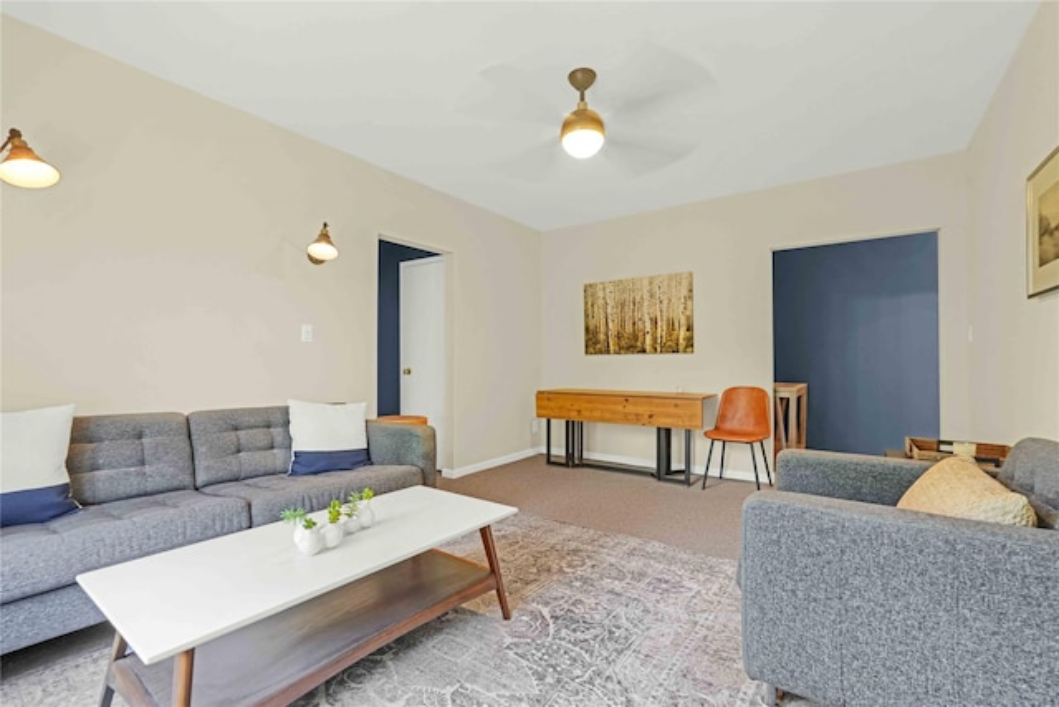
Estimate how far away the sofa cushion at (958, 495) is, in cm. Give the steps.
Edges: (899, 499), (1037, 521)
Actual size ≈ 38.2 cm
Apparent size = √((1037 - 899)² + (521 - 499)²) = 140 px
Focal length ≈ 470 px
Depth = focal length · actual size / apparent size = 470 · 38.2 / 140 = 128.2 cm
